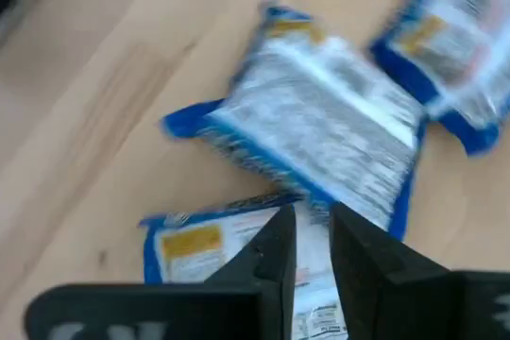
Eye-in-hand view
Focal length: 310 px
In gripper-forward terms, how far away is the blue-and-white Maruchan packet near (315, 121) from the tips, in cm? 8.4 cm forward.
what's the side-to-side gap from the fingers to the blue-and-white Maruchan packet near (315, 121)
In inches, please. It's 0.4 in to the right.
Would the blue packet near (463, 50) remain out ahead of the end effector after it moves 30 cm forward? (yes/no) No
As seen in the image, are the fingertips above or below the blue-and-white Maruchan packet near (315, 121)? In the image, the fingertips are below the blue-and-white Maruchan packet near (315, 121).
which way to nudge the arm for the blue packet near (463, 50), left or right It's right for the blue packet near (463, 50).
